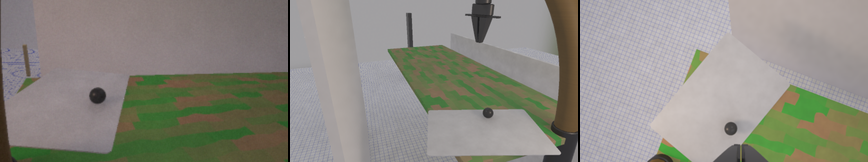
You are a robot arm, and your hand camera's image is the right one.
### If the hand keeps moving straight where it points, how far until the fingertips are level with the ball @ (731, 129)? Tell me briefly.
26.7 cm or so.

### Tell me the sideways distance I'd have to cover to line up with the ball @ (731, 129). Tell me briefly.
Around 3.1 cm to the left.

